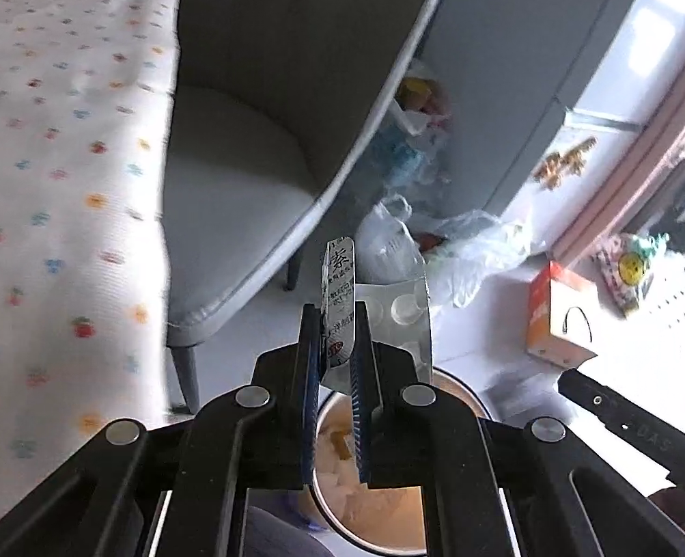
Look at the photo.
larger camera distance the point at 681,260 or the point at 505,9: the point at 681,260
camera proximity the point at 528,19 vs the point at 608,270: the point at 528,19
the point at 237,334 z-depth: 90.7 cm
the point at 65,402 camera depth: 10.4 cm
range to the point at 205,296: 46.1 cm
